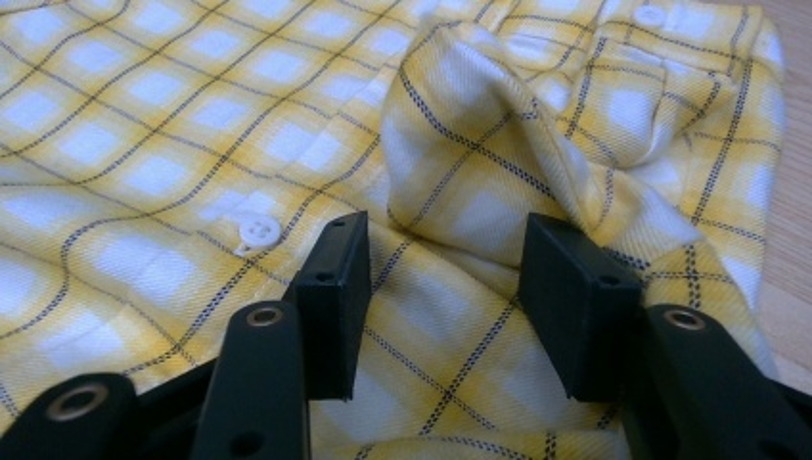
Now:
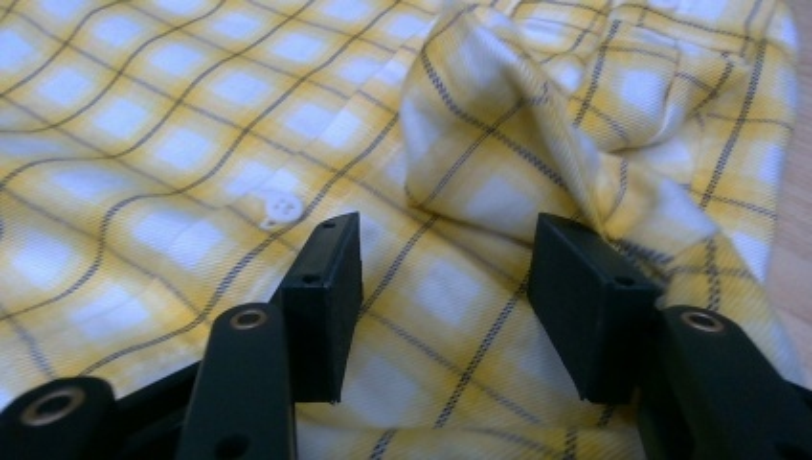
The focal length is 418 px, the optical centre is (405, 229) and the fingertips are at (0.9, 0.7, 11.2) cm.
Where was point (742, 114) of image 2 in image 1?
[729, 133]
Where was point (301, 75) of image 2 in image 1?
[282, 96]
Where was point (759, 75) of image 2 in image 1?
[745, 94]
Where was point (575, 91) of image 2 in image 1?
[562, 110]
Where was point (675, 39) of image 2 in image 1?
[661, 57]
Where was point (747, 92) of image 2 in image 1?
[735, 112]
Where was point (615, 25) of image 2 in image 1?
[602, 43]
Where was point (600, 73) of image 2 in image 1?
[587, 92]
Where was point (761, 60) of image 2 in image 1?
[747, 79]
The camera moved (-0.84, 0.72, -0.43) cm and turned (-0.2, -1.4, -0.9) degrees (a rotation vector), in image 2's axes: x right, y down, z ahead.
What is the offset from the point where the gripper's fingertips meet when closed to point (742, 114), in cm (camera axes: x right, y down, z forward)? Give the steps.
Match in image 1: (729, 133)
Lens distortion: small
Without the rotation = (729, 133) rotated by (0.2, 1.4, 0.9) degrees = (747, 135)
Parallax in y = 135 − 114 = 21 px
Pixels from centre = 135 − 229 = -94 px
Depth = (focal length × move down − pixels from centre × move ahead) / parallax = (418 × 0.72 − (-94) × (-0.43)) / 21 = (300.96 − 40.42) / 21 = 260.54 / 21 = 12.4 cm
Right of the camera = (x − centre x) × depth / focal length = (742 − 405) × 12.4 / 418 = 10.0 cm
Down from the camera = (y − centre y) × depth / focal length = (114 − 229) × 12.4 / 418 = -3.4 cm
Offset = (right, down, depth) − fingertips = (10.0, -3.4, 12.4) − (0.9, 0.7, 11.2) = (9.1, -4.1, 1.2) cm
Would the fingertips close on that exact spot? no
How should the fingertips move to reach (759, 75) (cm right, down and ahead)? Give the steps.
Match in image 1: (745, 94)
Lens distortion: small
Without the rotation = (745, 94) rotated by (0.2, 1.4, 0.9) degrees = (765, 95)
Parallax in y = 95 − 75 = 20 px
Pixels from centre = 95 − 229 = -134 px
Depth = (focal length × move down − pixels from centre × move ahead) / parallax = (418 × 0.72 − (-134) × (-0.43)) / 20 = (300.96 − 57.62) / 20 = 243.34 / 20 = 12.2 cm
Right of the camera = (x − centre x) × depth / focal length = (759 − 405) × 12.2 / 418 = 10.3 cm
Down from the camera = (y − centre y) × depth / focal length = (75 − 229) × 12.2 / 418 = -4.5 cm
Offset = (right, down, depth) − fingertips = (10.3, -4.5, 12.2) − (0.9, 0.7, 11.2) = (9.4, -5.2, 1.0) cm
Would the fingertips close on that exact spot? no
